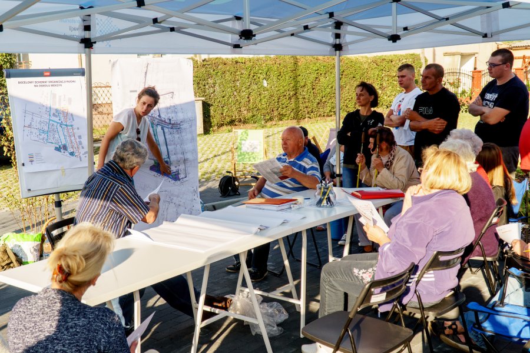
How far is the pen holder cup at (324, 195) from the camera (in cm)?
414.5
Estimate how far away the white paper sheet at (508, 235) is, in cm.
344.7
